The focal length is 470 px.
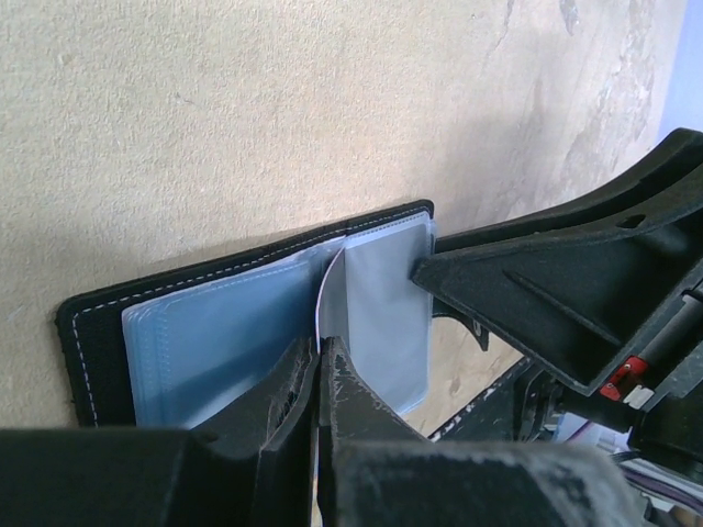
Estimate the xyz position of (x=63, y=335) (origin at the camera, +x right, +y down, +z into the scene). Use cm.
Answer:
(-6.7, 1.7, 10.8)

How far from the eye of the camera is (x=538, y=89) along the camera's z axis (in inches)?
11.12

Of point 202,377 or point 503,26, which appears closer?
point 202,377

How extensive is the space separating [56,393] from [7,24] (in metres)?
0.082

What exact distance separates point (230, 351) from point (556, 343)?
0.408 feet

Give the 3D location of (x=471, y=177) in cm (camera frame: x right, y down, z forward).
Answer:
(6.2, -4.4, 24.5)

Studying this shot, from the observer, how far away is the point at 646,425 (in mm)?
362

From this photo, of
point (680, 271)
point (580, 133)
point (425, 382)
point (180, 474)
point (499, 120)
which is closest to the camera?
point (180, 474)

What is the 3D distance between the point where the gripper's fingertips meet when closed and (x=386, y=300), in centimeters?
5.3

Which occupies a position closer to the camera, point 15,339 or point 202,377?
point 15,339

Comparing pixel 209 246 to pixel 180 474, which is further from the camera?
pixel 209 246

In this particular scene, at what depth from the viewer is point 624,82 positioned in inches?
16.25

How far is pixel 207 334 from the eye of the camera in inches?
5.33

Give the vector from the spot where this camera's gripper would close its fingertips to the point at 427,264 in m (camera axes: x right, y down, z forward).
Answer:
(0.040, -0.026, 0.043)

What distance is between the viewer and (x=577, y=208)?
0.196m

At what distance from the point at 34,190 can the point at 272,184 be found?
2.60 inches

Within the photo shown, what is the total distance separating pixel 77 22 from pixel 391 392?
0.559 feet

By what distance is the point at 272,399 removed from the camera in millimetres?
91

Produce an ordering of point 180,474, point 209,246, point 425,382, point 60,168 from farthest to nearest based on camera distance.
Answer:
1. point 425,382
2. point 209,246
3. point 60,168
4. point 180,474

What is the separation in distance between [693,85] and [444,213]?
1.668 feet

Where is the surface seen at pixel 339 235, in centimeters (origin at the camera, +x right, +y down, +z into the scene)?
(-0.4, -1.0, 17.3)

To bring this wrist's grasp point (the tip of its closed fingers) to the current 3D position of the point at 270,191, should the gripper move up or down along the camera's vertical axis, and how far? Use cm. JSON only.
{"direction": "up", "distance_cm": 4.9}

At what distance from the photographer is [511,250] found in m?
0.179

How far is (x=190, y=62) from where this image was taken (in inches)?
4.72

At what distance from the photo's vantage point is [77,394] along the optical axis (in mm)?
113

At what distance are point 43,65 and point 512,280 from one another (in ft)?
0.525

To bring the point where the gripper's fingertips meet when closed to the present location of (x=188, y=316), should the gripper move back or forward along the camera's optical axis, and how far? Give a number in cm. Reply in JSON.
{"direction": "back", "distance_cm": 1.8}
